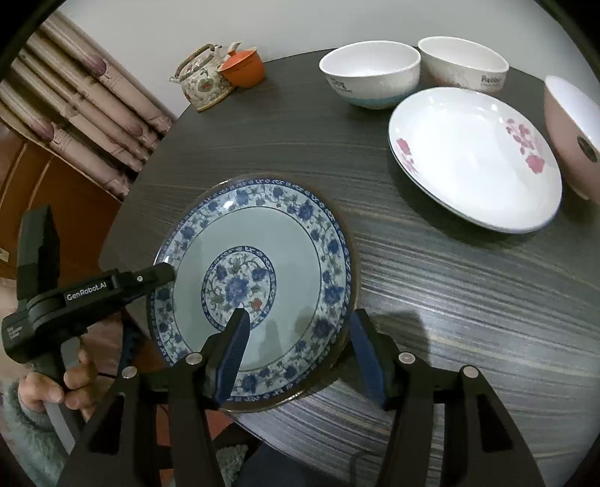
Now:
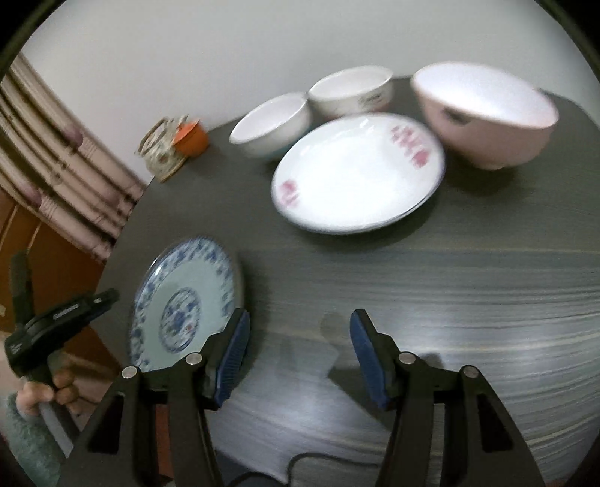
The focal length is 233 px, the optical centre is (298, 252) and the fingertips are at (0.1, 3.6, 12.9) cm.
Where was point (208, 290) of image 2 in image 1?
[295, 258]
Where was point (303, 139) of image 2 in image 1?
[416, 96]
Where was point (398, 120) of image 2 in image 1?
[513, 113]
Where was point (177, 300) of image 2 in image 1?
[234, 258]
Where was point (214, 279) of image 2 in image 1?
[307, 244]
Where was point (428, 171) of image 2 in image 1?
[547, 187]
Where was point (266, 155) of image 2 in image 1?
[360, 100]
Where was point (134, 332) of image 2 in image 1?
[158, 293]
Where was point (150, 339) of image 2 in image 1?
[184, 306]
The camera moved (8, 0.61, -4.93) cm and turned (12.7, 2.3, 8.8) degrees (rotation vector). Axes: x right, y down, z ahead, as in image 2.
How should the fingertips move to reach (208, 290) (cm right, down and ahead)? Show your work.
Match in image 1: (295, 258)
Lens distortion: small
Corrected for the turn = (295, 258) rotated by (-12.7, -2.3, -8.8) degrees = (290, 312)
Shift in x = 290 - 208 = 82 px
Pixels from centre = 290 - 298 = -8 px
Depth = (focal length * move right - pixels from centre * move ahead) / shift = (233 * 8 - (-8) * (-4.93)) / 82 = (1864 - 39.44) / 82 = 1824.56 / 82 = 22.3 cm
Right of the camera: about -9.1 cm
Down from the camera: about 3.9 cm
Offset = (right, down, depth) - fingertips = (-9.1, 3.9, 22.3) - (0.1, 3.6, 12.9) = (-9.2, 0.3, 9.4) cm
Between the fingers? no
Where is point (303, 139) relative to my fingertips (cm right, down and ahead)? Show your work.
Match in image 1: (416, 96)
Lens distortion: too large to triangulate
Depth: about 25.1 cm
Right of the camera: about 0.6 cm
Down from the camera: about -13.3 cm
Offset = (right, down, depth) - fingertips = (0.6, -13.3, 25.1) - (0.1, 3.6, 12.9) = (0.5, -16.9, 12.2) cm
Between the fingers? no
